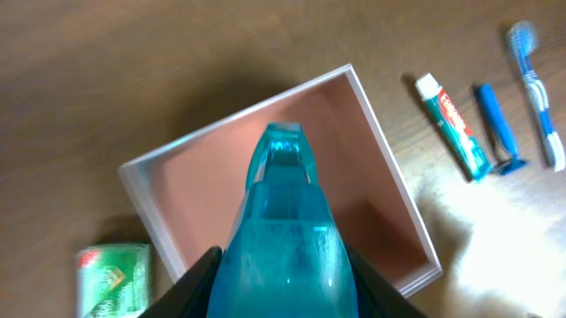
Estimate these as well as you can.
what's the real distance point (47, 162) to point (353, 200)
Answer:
32.0 cm
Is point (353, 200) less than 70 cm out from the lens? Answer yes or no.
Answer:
yes
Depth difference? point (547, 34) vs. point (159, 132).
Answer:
7.4 cm
